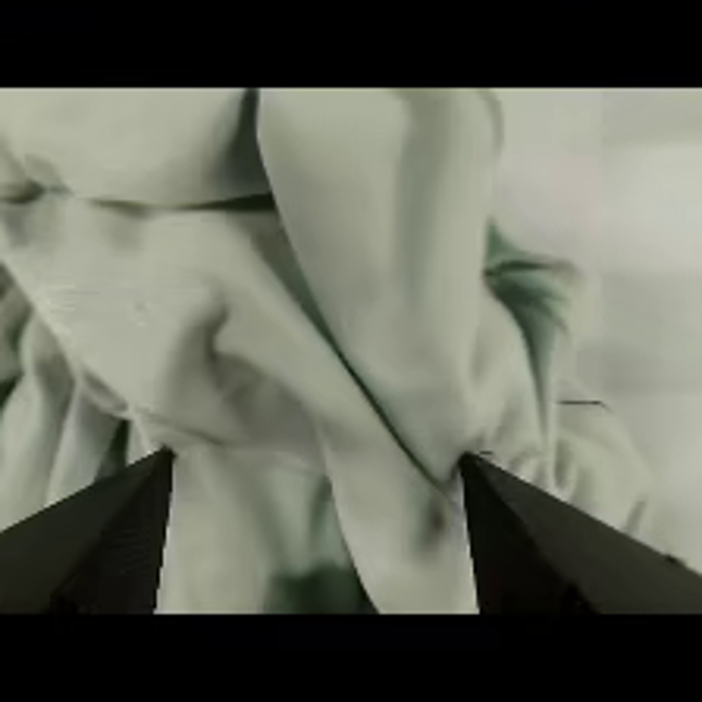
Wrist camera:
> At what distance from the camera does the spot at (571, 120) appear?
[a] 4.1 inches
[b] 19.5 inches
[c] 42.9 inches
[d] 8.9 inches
d
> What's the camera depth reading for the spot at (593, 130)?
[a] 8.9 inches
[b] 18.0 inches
a
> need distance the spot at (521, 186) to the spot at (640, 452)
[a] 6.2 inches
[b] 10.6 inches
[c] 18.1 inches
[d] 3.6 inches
d
